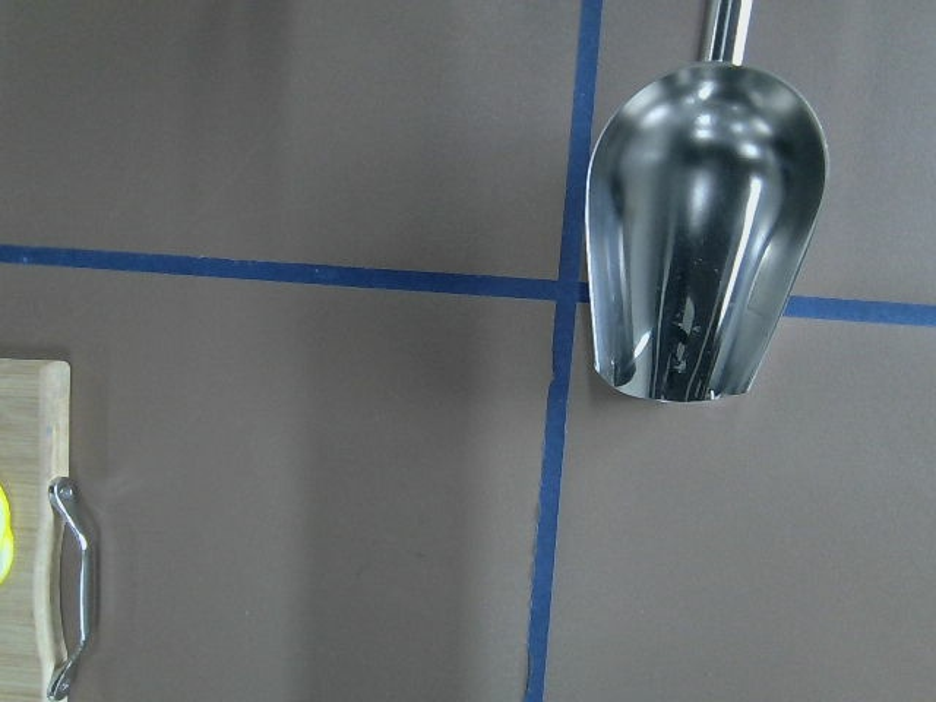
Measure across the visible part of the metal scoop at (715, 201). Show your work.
Real size ≈ 9.7 cm
Opposite edges: (585, 201), (819, 201)
Apparent size = 819 - 585 = 234 px
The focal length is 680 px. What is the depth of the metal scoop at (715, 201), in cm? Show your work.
Distance = focal length × real size / apparent size = 680 × 9.7 / 234 = 28.2 cm
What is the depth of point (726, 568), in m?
0.328
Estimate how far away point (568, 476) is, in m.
0.335
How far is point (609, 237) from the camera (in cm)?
30.4
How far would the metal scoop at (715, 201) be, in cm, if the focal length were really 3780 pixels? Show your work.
Distance = focal length × real size / apparent size = 3780 × 9.7 / 234 = 156.7 cm
